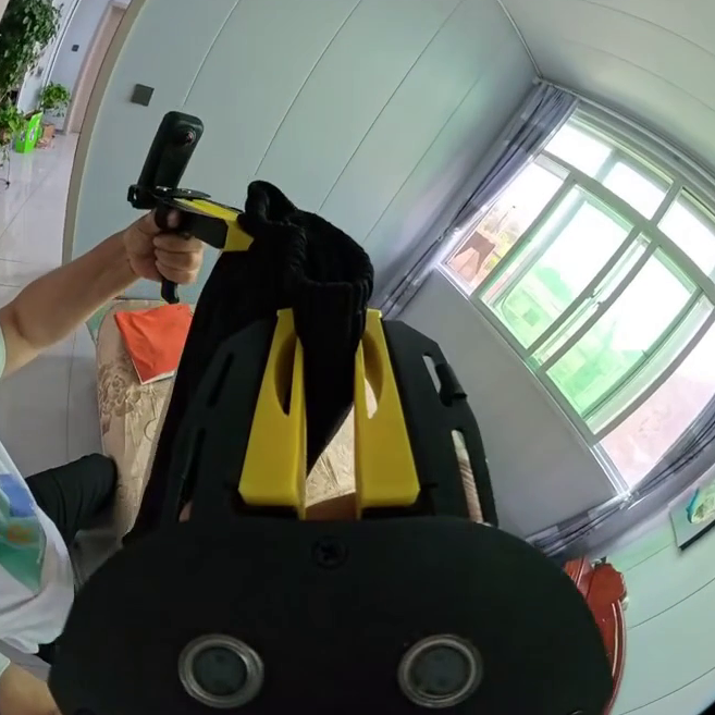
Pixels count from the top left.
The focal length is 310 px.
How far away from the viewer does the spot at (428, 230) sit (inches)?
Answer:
139.2
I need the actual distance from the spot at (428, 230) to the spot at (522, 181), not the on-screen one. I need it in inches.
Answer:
51.4
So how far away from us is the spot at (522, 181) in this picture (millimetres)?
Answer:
2877
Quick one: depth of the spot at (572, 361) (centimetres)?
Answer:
261.2
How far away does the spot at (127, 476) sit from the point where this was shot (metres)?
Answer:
1.135
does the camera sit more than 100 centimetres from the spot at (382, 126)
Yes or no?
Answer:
Yes
